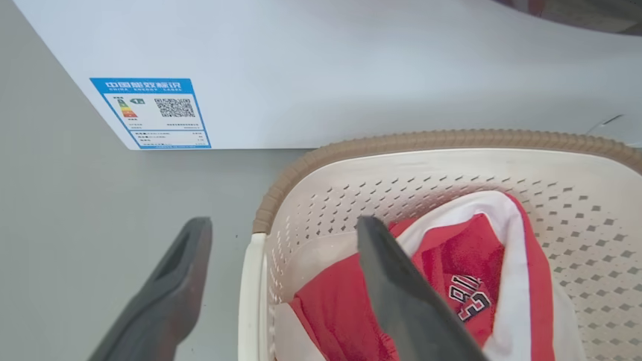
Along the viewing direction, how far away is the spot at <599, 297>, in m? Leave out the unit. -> 0.307
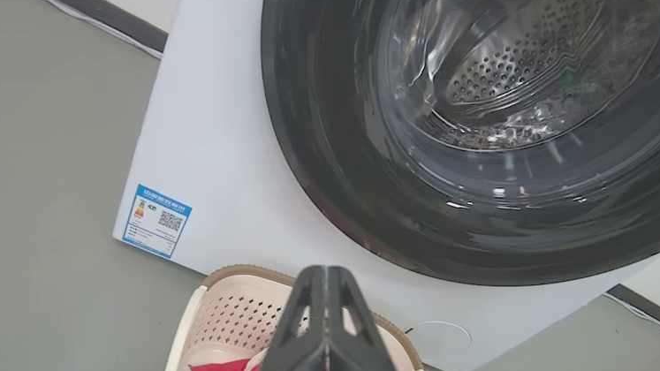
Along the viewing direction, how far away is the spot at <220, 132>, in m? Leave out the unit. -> 0.482
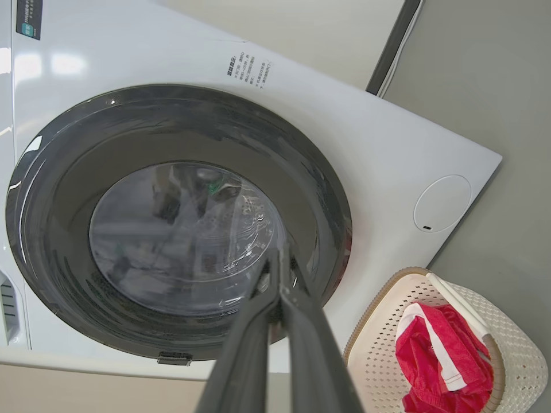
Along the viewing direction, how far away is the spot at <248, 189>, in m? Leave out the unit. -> 0.422
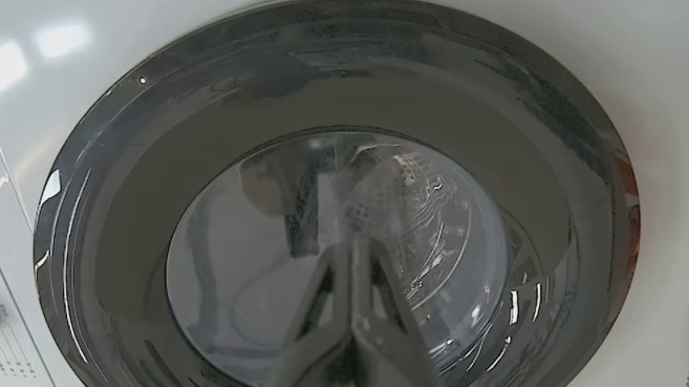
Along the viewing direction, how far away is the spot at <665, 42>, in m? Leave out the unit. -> 0.387
